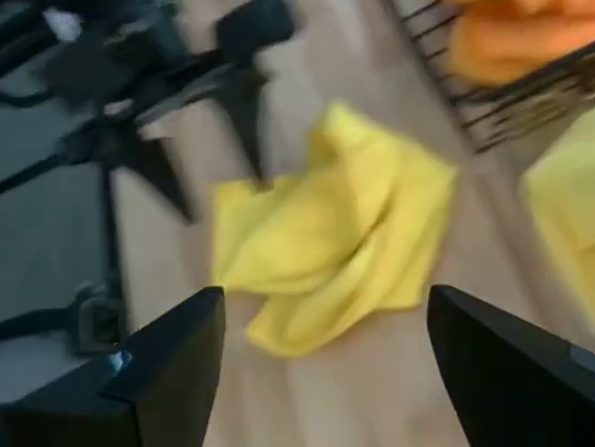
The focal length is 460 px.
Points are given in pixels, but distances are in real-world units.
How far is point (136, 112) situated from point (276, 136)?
0.490 ft

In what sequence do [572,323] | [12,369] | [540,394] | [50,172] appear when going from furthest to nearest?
1. [50,172]
2. [12,369]
3. [572,323]
4. [540,394]

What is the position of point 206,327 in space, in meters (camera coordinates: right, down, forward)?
(-0.017, 0.020, 0.087)

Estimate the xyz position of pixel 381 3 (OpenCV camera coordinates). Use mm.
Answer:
(78, -205, 436)

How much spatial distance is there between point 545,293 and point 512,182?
83mm

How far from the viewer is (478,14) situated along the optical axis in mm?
344

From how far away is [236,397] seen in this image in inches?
14.36

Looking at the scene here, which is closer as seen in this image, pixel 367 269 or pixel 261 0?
pixel 261 0

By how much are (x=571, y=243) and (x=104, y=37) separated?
0.26 metres

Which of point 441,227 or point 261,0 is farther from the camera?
point 441,227

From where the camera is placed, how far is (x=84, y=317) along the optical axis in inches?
14.96

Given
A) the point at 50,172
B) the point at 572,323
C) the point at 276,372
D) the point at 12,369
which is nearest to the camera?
the point at 572,323

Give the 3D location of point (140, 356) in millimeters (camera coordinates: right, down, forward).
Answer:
(-24, 20, 70)

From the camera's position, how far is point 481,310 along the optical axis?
0.09 m

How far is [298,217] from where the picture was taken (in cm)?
35.4

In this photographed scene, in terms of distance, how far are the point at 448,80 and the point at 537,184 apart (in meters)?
0.17

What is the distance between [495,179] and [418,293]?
0.10 metres

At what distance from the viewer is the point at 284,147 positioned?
1.390ft

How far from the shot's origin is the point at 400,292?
1.055 ft

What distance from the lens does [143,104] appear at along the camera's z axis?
30.6 centimetres

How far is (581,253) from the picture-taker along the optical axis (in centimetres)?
24.1
